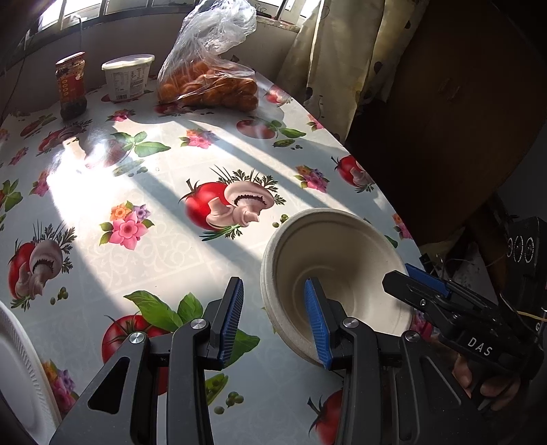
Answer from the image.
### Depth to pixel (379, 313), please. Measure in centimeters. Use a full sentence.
Seen from the camera, pixel (379, 313) lies at a depth of 15.0 centimeters.

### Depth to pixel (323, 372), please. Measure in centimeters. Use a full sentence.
Seen from the camera, pixel (323, 372) lies at a depth of 15.0 centimeters.

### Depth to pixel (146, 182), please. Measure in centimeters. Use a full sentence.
Seen from the camera, pixel (146, 182) lies at a depth of 20.3 centimeters.

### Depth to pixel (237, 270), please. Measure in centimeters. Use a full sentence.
Seen from the camera, pixel (237, 270) lies at a depth of 18.3 centimeters.

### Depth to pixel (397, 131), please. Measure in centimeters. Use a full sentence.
Seen from the camera, pixel (397, 131) lies at a depth of 75.1 centimeters.

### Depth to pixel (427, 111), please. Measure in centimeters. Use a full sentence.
Seen from the camera, pixel (427, 111) lies at a depth of 60.5 centimeters.

